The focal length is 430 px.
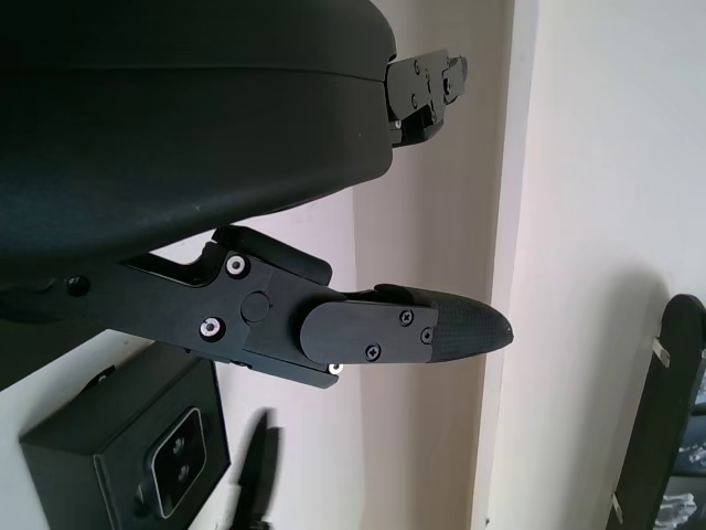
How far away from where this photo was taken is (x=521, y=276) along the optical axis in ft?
1.83

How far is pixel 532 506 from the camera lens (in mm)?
689

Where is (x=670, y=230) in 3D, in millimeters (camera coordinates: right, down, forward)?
(382, -37, 514)

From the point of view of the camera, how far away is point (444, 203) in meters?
0.57

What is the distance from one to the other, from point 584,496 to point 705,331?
1.107 ft

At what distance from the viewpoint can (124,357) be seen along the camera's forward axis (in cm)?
20.9

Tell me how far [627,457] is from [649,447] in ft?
0.18

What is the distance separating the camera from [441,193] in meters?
0.57

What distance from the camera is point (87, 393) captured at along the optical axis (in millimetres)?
184

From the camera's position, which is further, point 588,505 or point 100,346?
point 588,505

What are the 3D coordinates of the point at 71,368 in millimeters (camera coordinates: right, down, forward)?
(-118, 45, 180)

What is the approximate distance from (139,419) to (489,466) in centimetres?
56.9

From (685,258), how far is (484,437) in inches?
13.43

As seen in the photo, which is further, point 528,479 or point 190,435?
point 528,479

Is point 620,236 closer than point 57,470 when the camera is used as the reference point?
No

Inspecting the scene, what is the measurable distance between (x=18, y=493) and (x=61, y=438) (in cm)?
2.8

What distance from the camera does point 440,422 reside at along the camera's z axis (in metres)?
0.69

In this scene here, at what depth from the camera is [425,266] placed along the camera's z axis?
0.61 meters

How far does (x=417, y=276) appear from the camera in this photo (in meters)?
0.61

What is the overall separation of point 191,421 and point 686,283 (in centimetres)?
59.4

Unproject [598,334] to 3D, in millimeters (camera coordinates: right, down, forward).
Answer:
(328, 98, 572)
